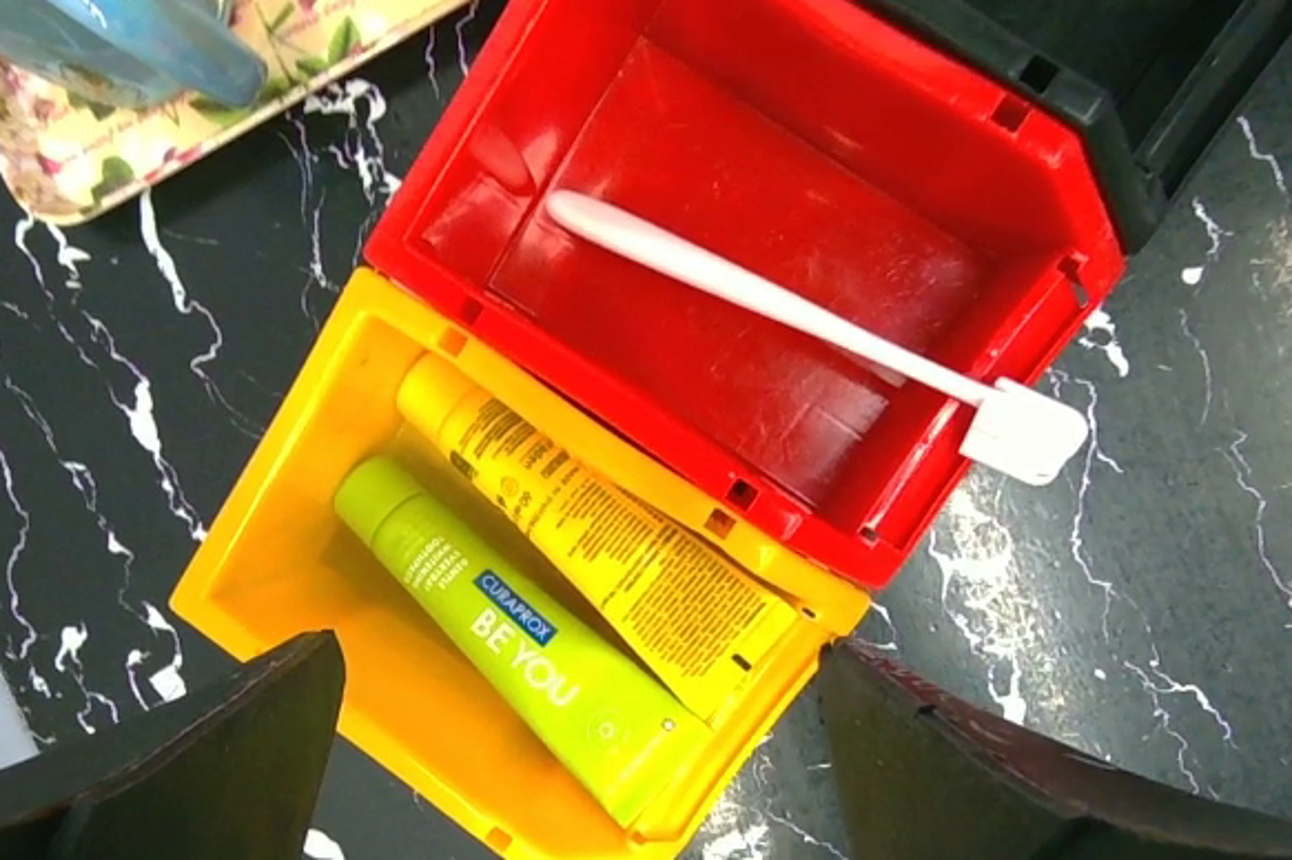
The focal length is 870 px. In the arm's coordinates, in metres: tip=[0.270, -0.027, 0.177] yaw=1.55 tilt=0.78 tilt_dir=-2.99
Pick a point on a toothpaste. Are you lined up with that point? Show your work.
Toothpaste: at (595, 555)
Going straight down, the gripper lands at: (646, 562)
Gap right in the image ~ -0.016 m
Gap up in the image ~ 0.002 m
Image right, in the arm's axes = (cos(yaw), sin(yaw)) = (cos(1.55), sin(1.55)) = (0.021, 1.000)
Image up, in the arm's axes = (-sin(yaw), cos(yaw)) = (-1.000, 0.021)
Move = gap right * image right + gap up * image up = -0.016 * (0.021, 1.000) + 0.002 * (-1.000, 0.021) = (-0.002, -0.016) m
Goal = tip + move = (0.270, -0.027) + (-0.002, -0.016) = (0.268, -0.043) m
Distance to move = sqrt((-0.002)**2 + (-0.016)**2) = 0.016 m
Lined up (within 0.02 m)? 0.016 < 0.02, so yes
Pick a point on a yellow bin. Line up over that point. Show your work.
Yellow bin: at (262, 599)
Going straight down, the gripper lands at: (646, 562)
Gap right in the image ~ -0.120 m
Gap up in the image ~ -0.013 m
Image right, in the arm's axes = (cos(yaw), sin(yaw)) = (cos(1.55), sin(1.55)) = (0.021, 1.000)
Image up, in the arm's axes = (-sin(yaw), cos(yaw)) = (-1.000, 0.021)
Move = gap right * image right + gap up * image up = -0.120 * (0.021, 1.000) + (-0.013) * (-1.000, 0.021) = (0.010, -0.120) m
Goal = tip + move = (0.270, -0.027) + (0.010, -0.120) = (0.280, -0.147) m
Distance to move = sqrt(0.010**2 + (-0.120)**2) = 0.120 m
Lined up before the move (within 0.02 m)? 0.120 >= 0.02, so no
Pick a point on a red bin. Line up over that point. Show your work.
Red bin: at (455, 205)
Going straight down, the gripper lands at: (646, 562)
Gap right in the image ~ -0.055 m
Gap up in the image ~ 0.104 m
Image right, in the arm's axes = (cos(yaw), sin(yaw)) = (cos(1.55), sin(1.55)) = (0.021, 1.000)
Image up, in the arm's axes = (-sin(yaw), cos(yaw)) = (-1.000, 0.021)
Move = gap right * image right + gap up * image up = -0.055 * (0.021, 1.000) + 0.104 * (-1.000, 0.021) = (-0.105, -0.053) m
Goal = tip + move = (0.270, -0.027) + (-0.105, -0.053) = (0.165, -0.080) m
Distance to move = sqrt((-0.105)**2 + (-0.053)**2) = 0.118 m
Lined up before the move (within 0.02 m)? 0.118 >= 0.02, so no
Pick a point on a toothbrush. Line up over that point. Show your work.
Toothbrush: at (783, 311)
Going straight down, the gripper lands at: (646, 562)
Gap right in the image ~ 0.039 m
Gap up in the image ~ 0.078 m
Image right, in the arm's axes = (cos(yaw), sin(yaw)) = (cos(1.55), sin(1.55)) = (0.021, 1.000)
Image up, in the arm's axes = (-sin(yaw), cos(yaw)) = (-1.000, 0.021)
Move = gap right * image right + gap up * image up = 0.039 * (0.021, 1.000) + 0.078 * (-1.000, 0.021) = (-0.077, 0.041) m
Goal = tip + move = (0.270, -0.027) + (-0.077, 0.041) = (0.193, 0.014) m
Distance to move = sqrt((-0.077)**2 + 0.041**2) = 0.087 m
Lined up before the move (within 0.02 m)? 0.087 >= 0.02, so no
